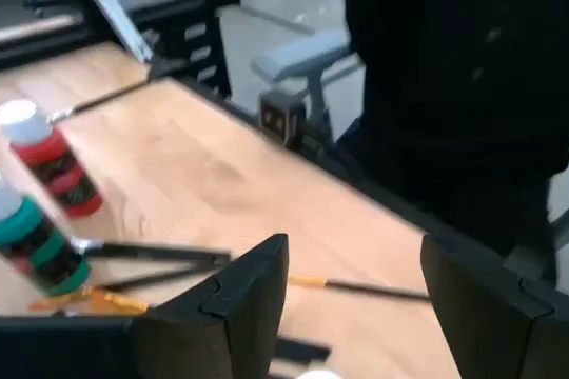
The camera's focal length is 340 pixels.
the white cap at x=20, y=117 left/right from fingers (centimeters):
23.2 to the left
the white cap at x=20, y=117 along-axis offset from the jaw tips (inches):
5.9
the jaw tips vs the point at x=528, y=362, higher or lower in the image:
higher
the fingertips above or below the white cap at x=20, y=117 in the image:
below
